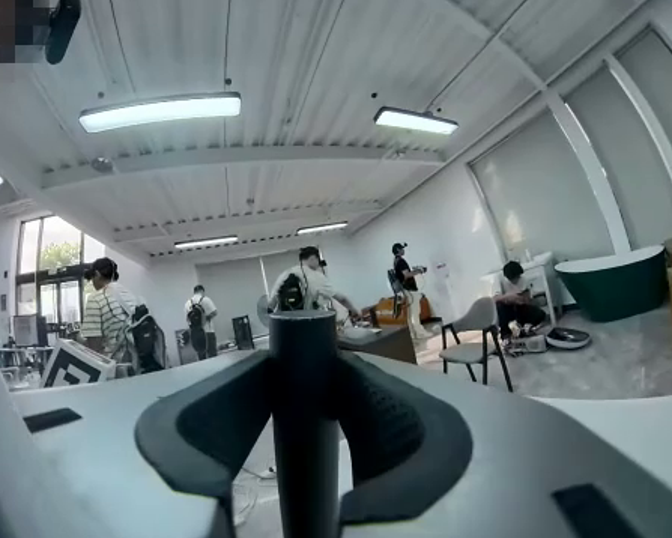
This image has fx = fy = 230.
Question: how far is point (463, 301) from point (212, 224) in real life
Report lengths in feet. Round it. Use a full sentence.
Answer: distance from point (212, 224) to point (463, 301) is roughly 16 ft

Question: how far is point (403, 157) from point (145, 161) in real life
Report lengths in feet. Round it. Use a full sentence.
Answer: distance from point (145, 161) to point (403, 157) is roughly 11 ft

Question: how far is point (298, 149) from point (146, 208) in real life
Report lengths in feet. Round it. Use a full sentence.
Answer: distance from point (146, 208) to point (298, 149) is roughly 8 ft

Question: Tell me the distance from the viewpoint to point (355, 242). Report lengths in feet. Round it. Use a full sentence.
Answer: The depth of point (355, 242) is 22 ft.

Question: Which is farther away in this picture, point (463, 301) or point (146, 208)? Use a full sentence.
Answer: Given point (463, 301) and point (146, 208), the farther one from the lens is point (463, 301).

